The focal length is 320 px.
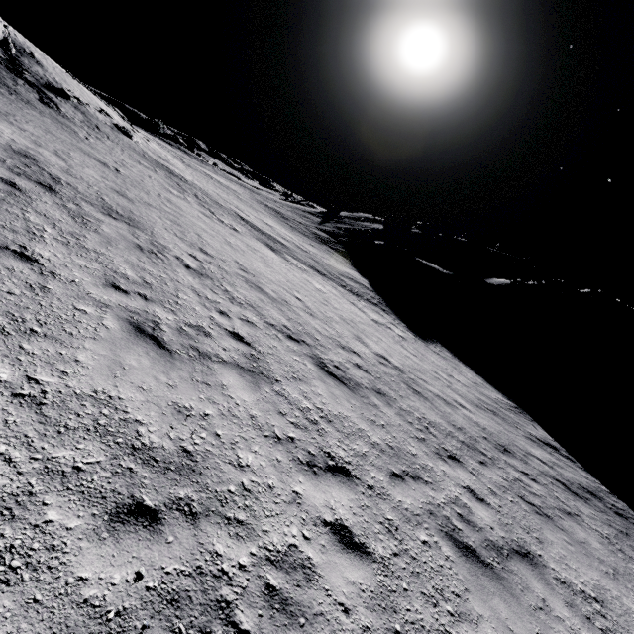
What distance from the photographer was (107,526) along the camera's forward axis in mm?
2521

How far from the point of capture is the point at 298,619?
272 cm

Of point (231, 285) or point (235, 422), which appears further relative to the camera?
point (231, 285)

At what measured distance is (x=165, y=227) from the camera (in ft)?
34.2

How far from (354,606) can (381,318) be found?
17090 mm

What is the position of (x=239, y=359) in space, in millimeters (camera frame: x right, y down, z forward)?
(-1447, 783, 5898)

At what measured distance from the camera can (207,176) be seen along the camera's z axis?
115 feet

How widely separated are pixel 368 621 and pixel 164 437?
8.99 ft

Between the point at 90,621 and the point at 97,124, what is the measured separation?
25800mm

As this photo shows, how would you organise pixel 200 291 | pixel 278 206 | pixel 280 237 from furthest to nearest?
pixel 278 206 → pixel 280 237 → pixel 200 291

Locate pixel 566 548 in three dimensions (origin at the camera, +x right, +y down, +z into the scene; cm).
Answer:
(526, 489, 670)

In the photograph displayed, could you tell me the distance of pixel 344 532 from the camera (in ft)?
12.5

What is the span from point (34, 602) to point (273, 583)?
1.75m

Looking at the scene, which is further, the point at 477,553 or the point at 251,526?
the point at 477,553

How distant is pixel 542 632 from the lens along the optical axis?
4.23 metres

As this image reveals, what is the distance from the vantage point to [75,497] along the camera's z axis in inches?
101

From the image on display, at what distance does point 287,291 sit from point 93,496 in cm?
995

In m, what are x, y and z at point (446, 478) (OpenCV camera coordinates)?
(2.63, 3.29, 6.44)

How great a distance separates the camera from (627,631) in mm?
5367

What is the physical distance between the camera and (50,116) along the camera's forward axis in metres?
14.9

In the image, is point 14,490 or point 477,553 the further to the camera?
point 477,553

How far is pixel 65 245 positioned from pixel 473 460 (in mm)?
10215

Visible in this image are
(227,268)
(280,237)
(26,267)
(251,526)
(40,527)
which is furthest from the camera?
(280,237)
